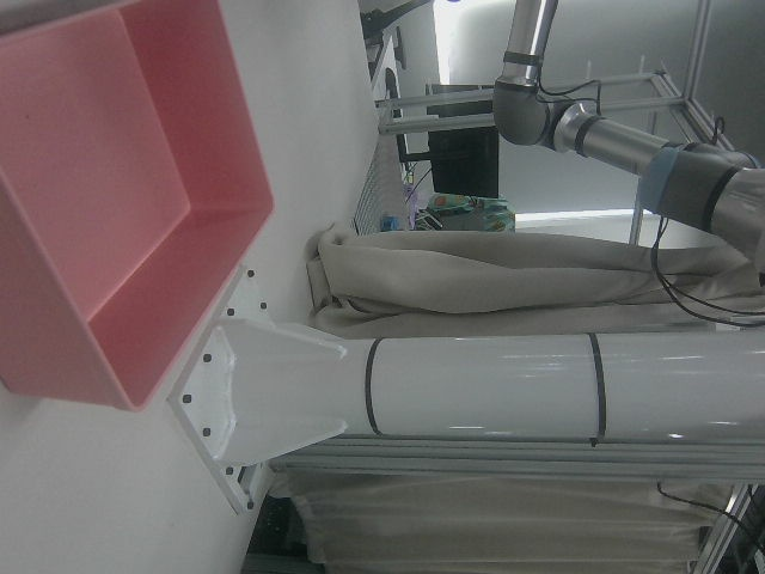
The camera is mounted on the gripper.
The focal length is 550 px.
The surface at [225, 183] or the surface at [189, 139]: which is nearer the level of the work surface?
surface at [189, 139]
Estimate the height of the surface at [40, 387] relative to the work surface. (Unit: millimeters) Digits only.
31
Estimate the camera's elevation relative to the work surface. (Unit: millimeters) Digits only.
344
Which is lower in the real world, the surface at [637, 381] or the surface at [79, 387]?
surface at [79, 387]
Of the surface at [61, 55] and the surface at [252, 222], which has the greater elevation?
surface at [252, 222]
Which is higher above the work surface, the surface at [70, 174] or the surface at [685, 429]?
surface at [685, 429]
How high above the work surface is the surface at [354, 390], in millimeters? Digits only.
176
